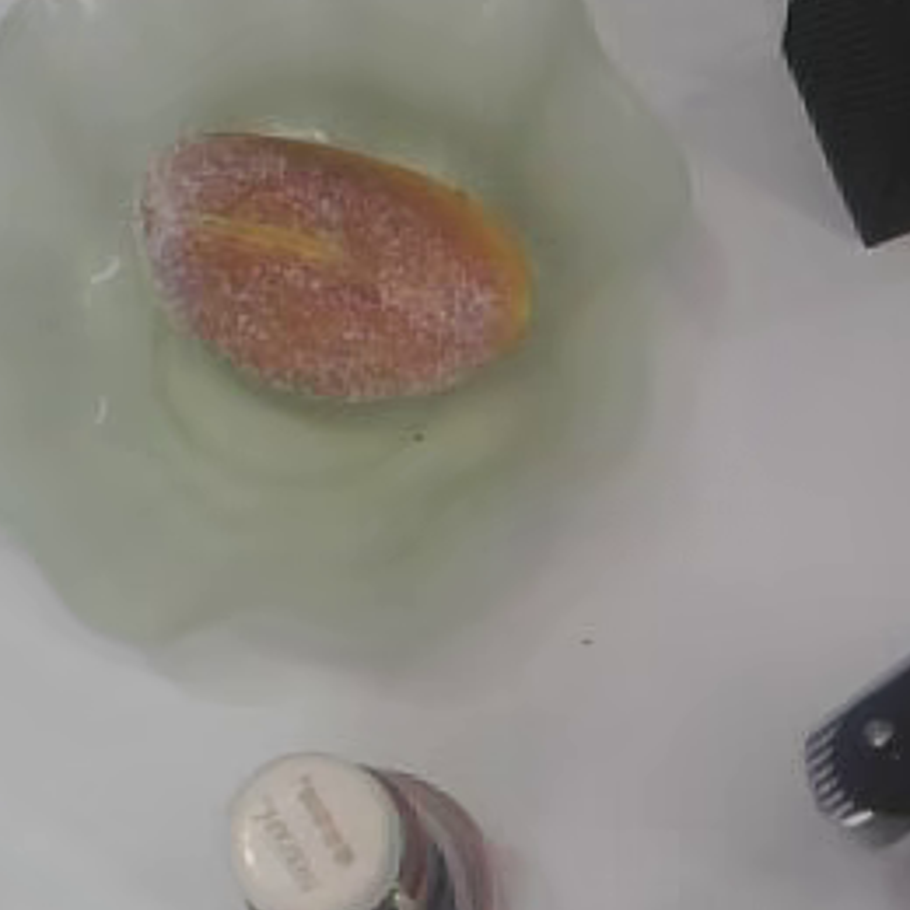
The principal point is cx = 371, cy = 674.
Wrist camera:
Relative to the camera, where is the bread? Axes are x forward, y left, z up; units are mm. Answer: 450, 6, 103
